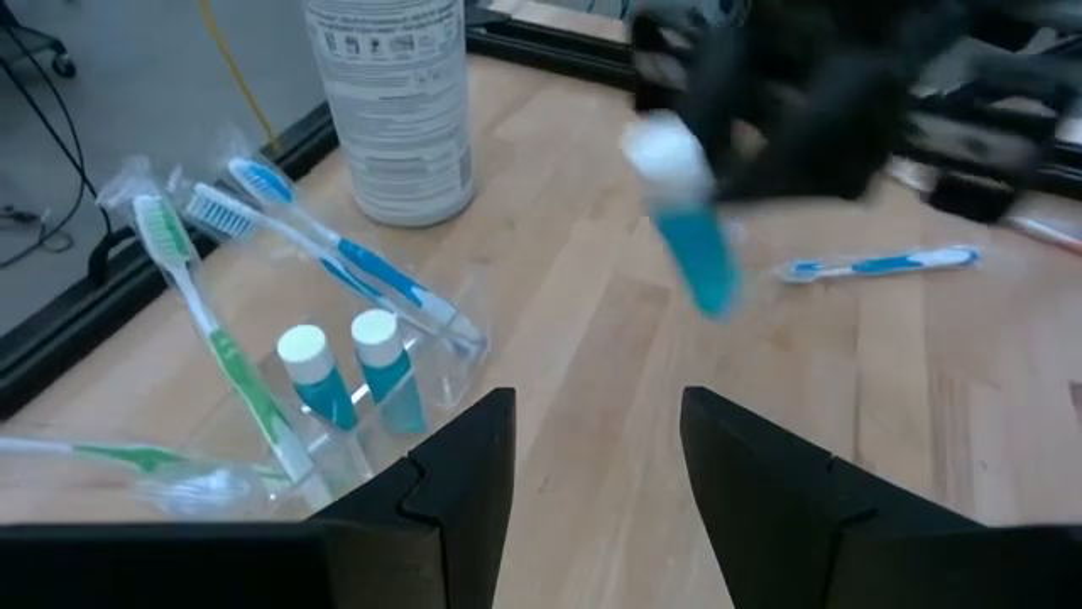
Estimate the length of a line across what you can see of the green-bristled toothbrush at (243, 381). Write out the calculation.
True size: about 17.1 cm
Edges: (141, 195), (311, 503)
Size in the image = sqrt((311 - 141)^2 + (503 - 195)^2) = 352 px
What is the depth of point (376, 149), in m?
0.400
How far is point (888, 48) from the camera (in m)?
0.207
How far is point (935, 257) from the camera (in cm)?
45.0
